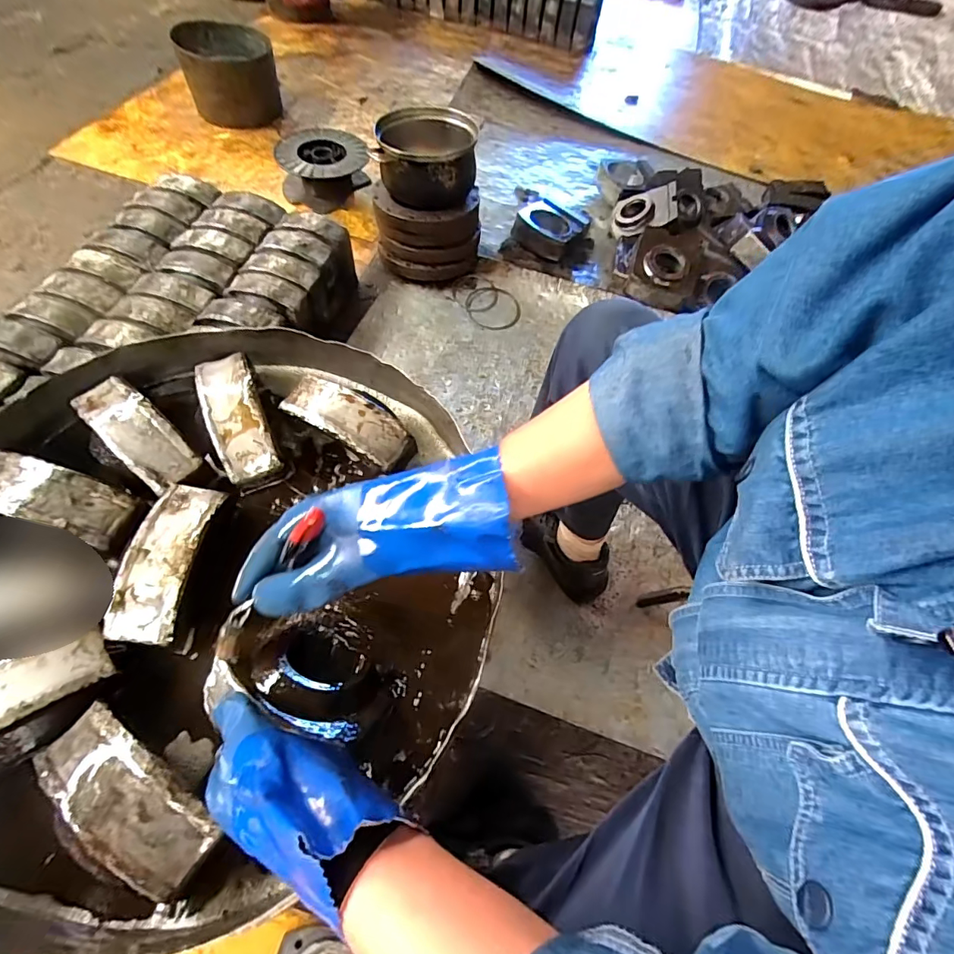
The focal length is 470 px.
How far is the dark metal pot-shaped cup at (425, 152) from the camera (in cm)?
106.9
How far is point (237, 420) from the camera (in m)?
0.54
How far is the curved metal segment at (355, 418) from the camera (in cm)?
56.8
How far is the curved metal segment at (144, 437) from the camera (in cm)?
53.0
